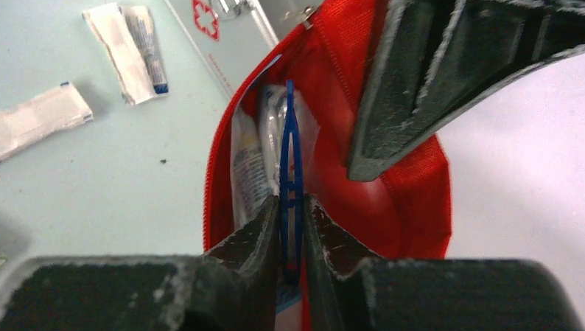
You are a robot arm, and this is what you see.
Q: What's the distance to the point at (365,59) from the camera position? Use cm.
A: ~12.8 cm
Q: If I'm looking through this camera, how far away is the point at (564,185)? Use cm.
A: ~35.1 cm
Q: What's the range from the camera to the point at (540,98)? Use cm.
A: ~36.8 cm
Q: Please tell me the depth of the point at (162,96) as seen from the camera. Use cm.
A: ~30.9 cm
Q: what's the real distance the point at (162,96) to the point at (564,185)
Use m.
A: ~0.442 m
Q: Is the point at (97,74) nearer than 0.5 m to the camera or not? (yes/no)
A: Yes
